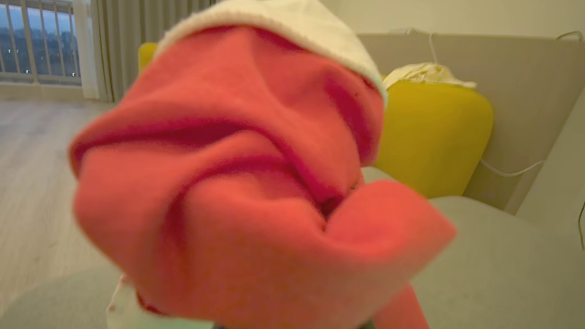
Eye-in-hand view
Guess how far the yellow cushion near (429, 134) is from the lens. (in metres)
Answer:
about 0.828 m
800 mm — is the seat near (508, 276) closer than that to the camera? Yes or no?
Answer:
yes
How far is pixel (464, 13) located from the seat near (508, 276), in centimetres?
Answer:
about 141.0 cm
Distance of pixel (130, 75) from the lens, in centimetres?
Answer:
about 293.6 cm
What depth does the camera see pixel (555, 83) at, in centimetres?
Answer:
about 80.2 cm
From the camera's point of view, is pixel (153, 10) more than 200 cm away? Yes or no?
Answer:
yes
